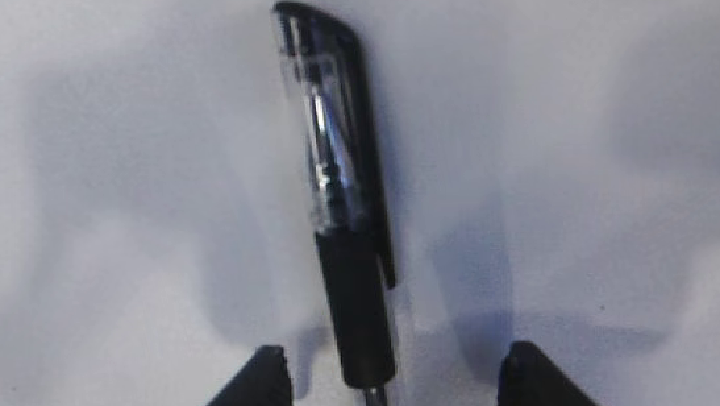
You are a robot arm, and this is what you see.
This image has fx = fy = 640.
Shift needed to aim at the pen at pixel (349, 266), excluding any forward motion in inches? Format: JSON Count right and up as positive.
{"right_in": -0.3, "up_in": 0.8}
